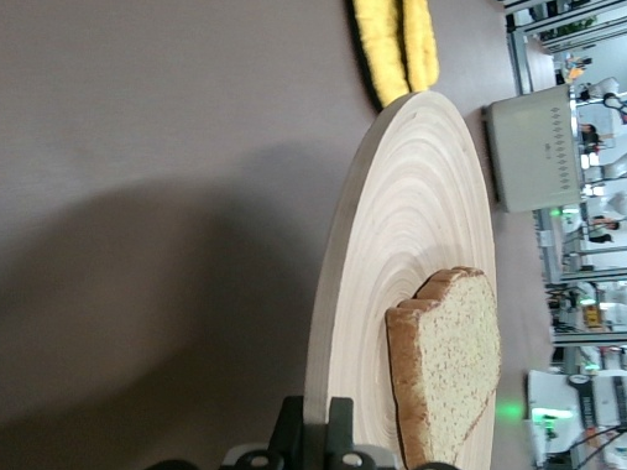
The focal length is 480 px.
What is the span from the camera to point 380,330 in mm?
236

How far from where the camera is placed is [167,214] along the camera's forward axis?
0.25 m

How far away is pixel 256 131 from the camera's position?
1.070ft

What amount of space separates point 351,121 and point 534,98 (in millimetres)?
672

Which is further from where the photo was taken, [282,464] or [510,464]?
[510,464]

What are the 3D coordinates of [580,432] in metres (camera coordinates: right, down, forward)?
(0.611, 0.451, 1.028)

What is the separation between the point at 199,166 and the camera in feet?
0.90

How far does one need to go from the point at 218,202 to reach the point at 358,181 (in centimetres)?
12.8

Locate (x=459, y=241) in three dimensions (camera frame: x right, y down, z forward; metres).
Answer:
(0.098, 0.005, 0.317)

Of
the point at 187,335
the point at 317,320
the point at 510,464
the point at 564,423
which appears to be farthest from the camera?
the point at 564,423

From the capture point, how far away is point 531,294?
4.370ft

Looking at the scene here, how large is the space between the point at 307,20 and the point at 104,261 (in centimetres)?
28.3

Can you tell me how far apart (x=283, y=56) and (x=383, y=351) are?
240 millimetres

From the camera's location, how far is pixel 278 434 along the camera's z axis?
0.435ft

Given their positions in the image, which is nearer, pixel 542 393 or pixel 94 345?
pixel 94 345

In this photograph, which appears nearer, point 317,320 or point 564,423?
point 317,320

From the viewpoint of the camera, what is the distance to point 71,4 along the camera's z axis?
224 millimetres

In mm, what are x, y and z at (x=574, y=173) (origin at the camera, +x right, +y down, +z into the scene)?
(527, -124, 938)

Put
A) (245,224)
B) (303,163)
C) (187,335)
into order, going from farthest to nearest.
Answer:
(303,163) > (245,224) > (187,335)

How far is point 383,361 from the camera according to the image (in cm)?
24.0

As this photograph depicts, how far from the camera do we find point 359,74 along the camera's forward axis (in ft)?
1.58

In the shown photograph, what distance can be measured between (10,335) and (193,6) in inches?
8.16

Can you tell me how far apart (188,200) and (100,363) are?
0.10 meters
